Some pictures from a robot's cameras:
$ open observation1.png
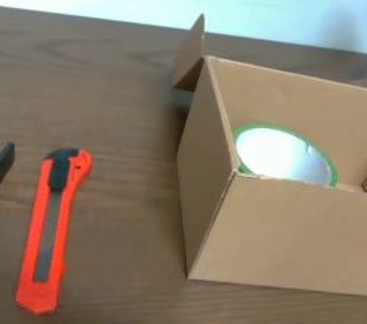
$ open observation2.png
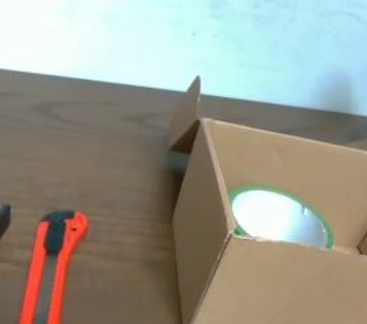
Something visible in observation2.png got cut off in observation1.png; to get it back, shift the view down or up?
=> Up
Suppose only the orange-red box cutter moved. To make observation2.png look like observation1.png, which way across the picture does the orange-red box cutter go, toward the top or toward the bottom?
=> Toward the top
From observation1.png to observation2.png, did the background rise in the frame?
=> No
